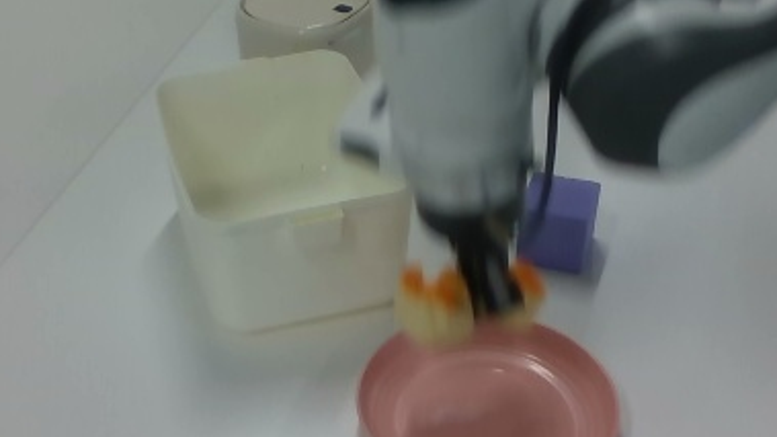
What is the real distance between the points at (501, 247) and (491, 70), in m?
0.18
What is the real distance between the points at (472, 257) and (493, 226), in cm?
3.8
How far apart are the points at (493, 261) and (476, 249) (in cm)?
2.2
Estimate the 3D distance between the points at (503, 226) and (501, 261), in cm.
3.4
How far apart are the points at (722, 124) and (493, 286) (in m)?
0.23
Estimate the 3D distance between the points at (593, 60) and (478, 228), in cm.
17.5
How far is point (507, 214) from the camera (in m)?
0.80
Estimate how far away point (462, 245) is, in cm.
82.0
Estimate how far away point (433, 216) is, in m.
0.81
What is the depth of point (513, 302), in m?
0.83
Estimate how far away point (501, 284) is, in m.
0.84
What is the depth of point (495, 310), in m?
0.83
